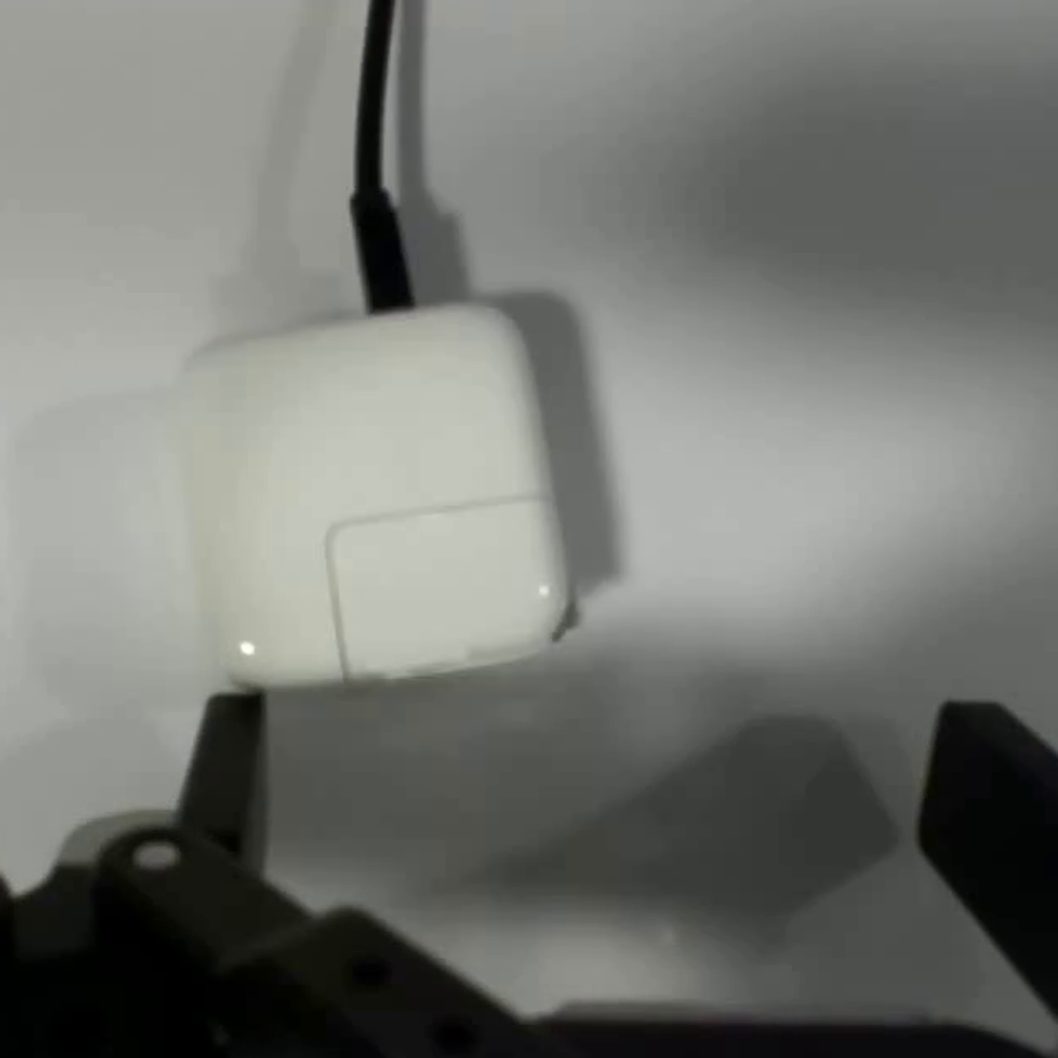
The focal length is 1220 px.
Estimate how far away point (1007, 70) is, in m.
0.185
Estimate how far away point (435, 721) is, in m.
0.173
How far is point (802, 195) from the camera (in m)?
0.182
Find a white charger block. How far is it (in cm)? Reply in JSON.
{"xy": [360, 426], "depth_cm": 14.9}
